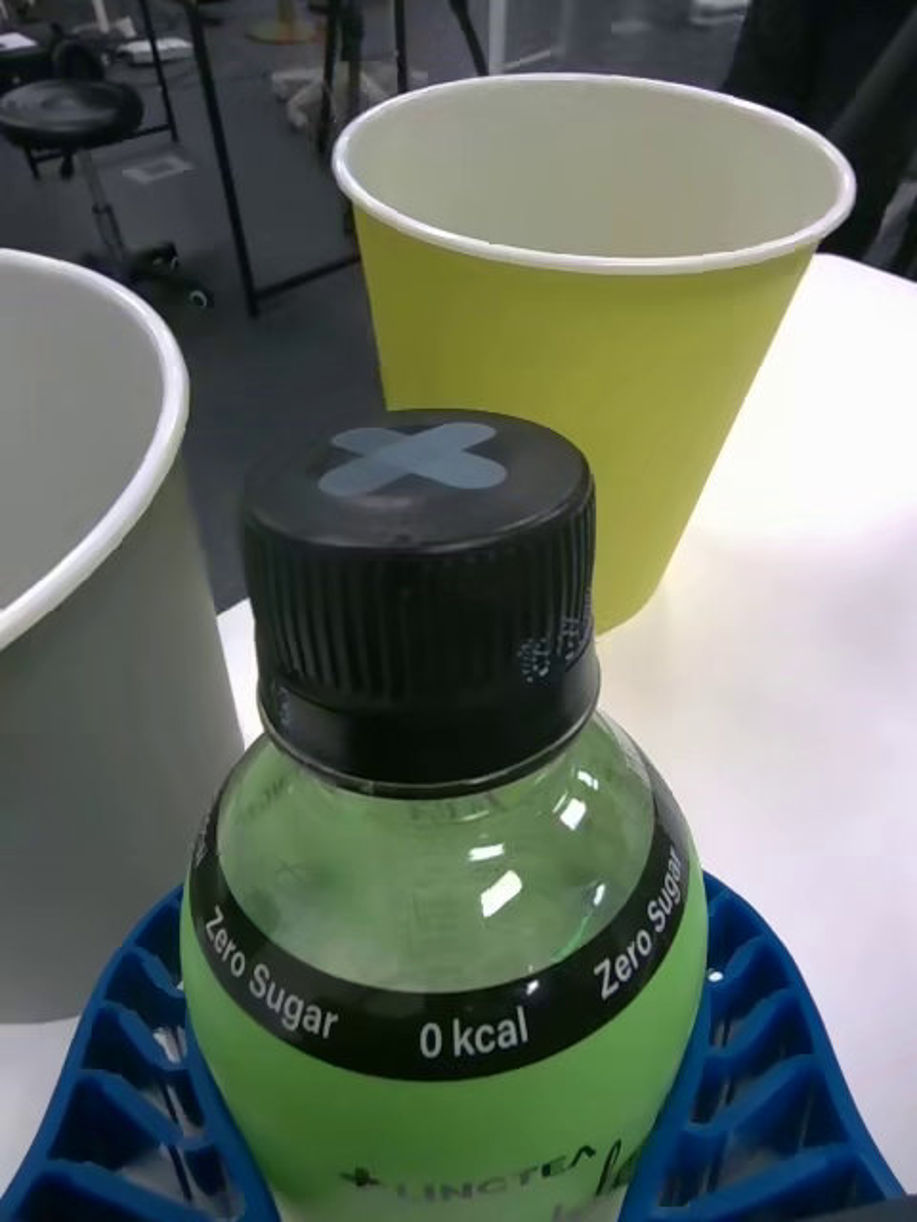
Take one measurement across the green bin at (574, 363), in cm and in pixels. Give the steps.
Real size ≈ 18.3 cm
Edge pixels: (344, 194), (743, 399)
Size in pixels = √((743 - 344)² + (399 - 194)²) = 449 px
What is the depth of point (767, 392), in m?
0.594
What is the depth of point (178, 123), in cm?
297.1
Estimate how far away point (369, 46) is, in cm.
298.9
